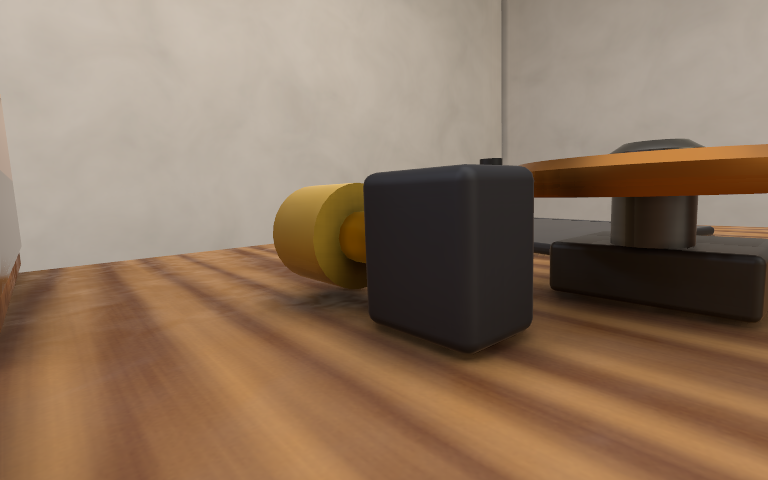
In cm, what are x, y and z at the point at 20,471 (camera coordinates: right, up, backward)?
(-11.1, -7.0, -12.3)

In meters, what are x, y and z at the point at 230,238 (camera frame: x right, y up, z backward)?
(-0.740, 0.007, -1.951)

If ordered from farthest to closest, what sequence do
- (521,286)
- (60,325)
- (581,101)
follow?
(581,101) → (60,325) → (521,286)

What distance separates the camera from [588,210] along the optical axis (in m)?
2.887

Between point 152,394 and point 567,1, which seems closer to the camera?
point 152,394

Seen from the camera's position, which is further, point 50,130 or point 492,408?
point 50,130

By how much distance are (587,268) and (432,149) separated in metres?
2.624

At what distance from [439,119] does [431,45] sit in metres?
0.487

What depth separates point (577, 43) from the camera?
2829 mm

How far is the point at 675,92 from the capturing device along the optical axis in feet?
7.979

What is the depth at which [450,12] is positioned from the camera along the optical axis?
2844 mm

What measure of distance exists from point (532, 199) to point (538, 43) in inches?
132.41

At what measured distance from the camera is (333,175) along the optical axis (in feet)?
7.564

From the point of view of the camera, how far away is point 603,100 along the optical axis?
8.987ft

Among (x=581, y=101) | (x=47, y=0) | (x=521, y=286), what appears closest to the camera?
(x=521, y=286)

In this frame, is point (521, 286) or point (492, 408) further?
point (521, 286)

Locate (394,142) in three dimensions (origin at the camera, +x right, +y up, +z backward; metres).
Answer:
(0.067, 0.623, -2.586)

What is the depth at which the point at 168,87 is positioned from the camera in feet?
5.698

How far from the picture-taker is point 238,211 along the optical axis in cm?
196.7

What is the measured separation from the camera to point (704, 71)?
2.319 metres

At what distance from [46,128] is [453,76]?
2373 millimetres

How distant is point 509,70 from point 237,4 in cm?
217.7

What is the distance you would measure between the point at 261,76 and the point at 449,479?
2.168m
